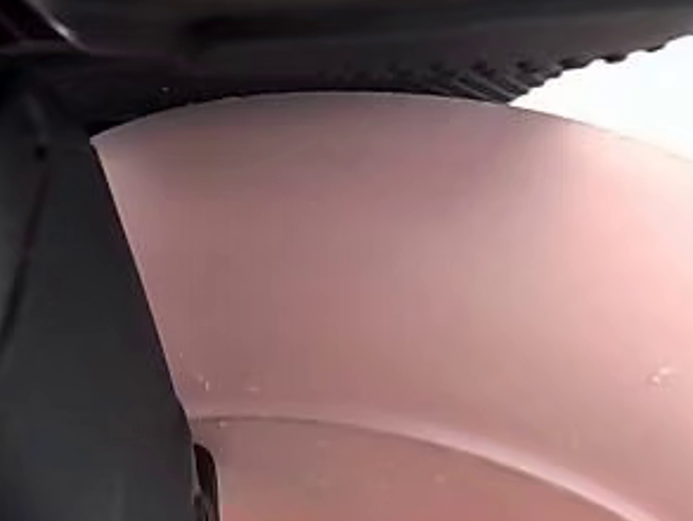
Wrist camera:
Depth reading at the spot at column 389, row 204? Round it.
The camera is 0.09 metres from the spot at column 389, row 204.

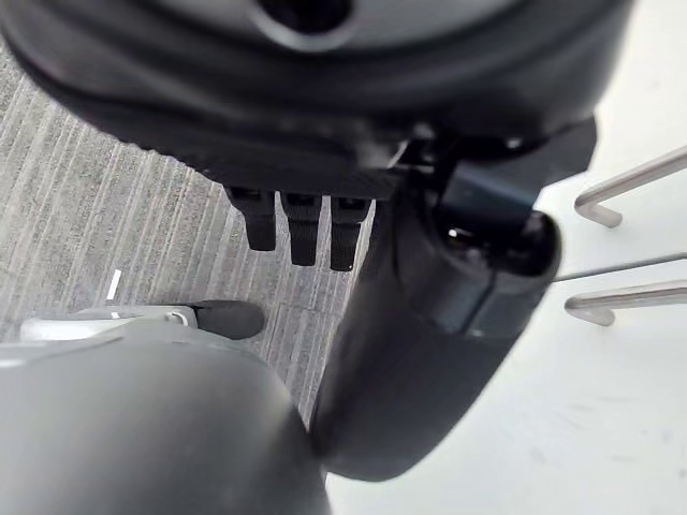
Depth reading at the spot at column 34, row 162? Round it.
The camera is 0.54 metres from the spot at column 34, row 162.

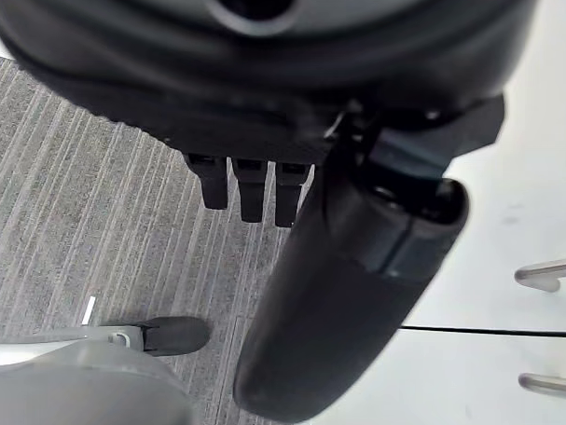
Depth reading at the spot at column 489, row 111? Round it.
The camera is 0.05 metres from the spot at column 489, row 111.

